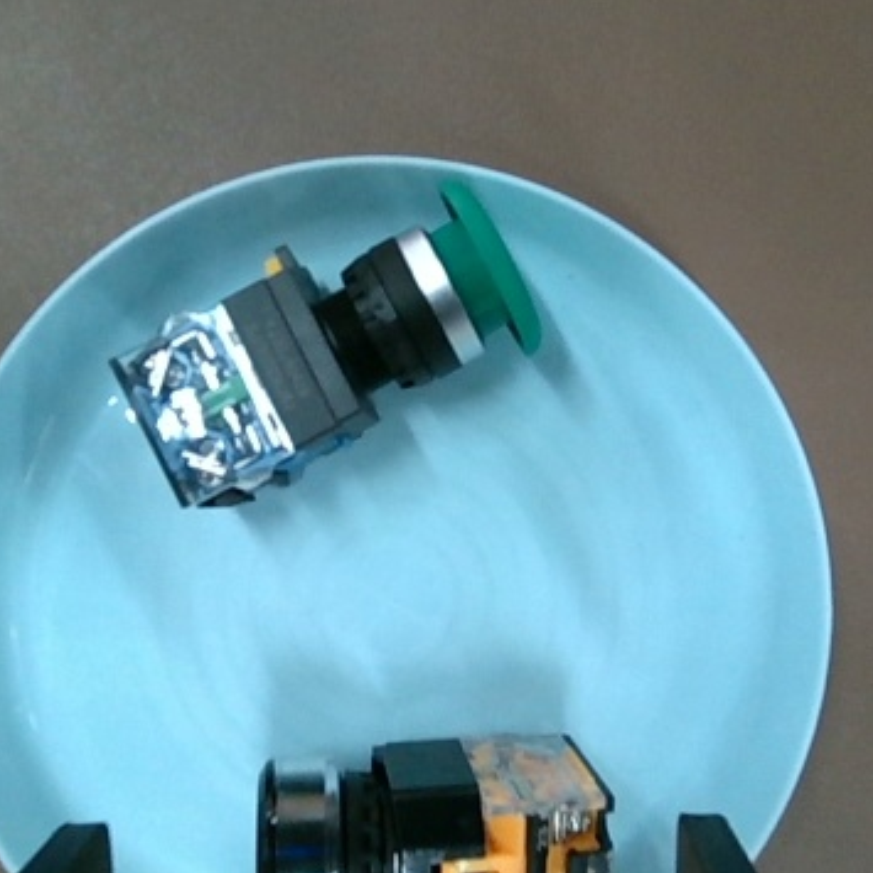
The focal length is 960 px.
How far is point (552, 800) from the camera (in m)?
0.179
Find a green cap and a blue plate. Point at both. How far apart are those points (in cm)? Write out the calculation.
Green cap: at (478, 259), depth ≈ 18.7 cm
Blue plate: at (569, 539), depth ≈ 20.9 cm
Difference in the image plane ≈ 6.0 cm
Depth difference = 20.9 - 18.7 = 2.2 cm
Distance = √(difference in the image plane² + depth difference²) = √(6.0² + 2.2²) = 6.4 cm
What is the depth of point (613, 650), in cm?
20.9
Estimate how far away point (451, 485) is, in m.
0.209
